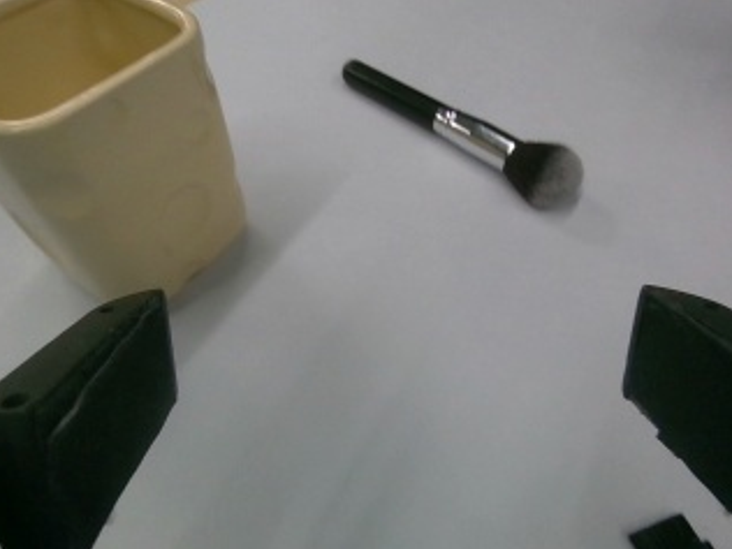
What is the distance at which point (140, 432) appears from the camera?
0.258 feet

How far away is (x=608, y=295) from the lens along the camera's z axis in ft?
0.792

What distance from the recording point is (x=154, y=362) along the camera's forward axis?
0.274 feet

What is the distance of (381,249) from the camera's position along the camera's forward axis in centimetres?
25.5

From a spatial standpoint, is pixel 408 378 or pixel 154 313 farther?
pixel 408 378

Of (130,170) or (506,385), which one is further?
(506,385)

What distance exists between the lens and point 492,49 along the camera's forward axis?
35.9 cm

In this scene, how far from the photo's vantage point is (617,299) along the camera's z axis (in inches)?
9.46

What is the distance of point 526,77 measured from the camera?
34.1 cm

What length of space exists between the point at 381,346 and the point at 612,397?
0.325ft

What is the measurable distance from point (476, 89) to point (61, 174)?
0.261 metres

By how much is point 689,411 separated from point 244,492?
155 millimetres

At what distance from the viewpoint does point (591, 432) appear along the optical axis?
0.203 meters

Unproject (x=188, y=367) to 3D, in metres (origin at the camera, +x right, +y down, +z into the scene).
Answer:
(-0.077, 0.040, 0.215)

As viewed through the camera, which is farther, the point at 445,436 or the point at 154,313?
the point at 445,436

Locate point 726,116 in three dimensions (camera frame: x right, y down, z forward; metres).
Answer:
(0.226, -0.099, 0.321)

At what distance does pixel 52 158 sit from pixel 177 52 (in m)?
0.053

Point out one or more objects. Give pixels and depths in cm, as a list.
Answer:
- cup [79, 137]: 14.9 cm
- makeup brush [466, 130]: 28.5 cm
